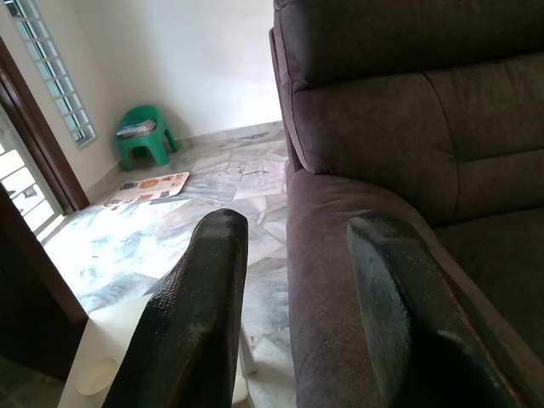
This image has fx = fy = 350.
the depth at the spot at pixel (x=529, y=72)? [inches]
27.1 in from the camera.
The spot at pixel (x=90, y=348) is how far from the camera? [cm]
75.6 cm from the camera.
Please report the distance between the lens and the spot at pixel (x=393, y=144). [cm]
68.3 cm, roughly.
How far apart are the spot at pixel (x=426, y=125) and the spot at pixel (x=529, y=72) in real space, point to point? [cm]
approx 23.9 cm
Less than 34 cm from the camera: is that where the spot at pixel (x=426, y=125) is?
no
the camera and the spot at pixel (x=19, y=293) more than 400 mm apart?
yes
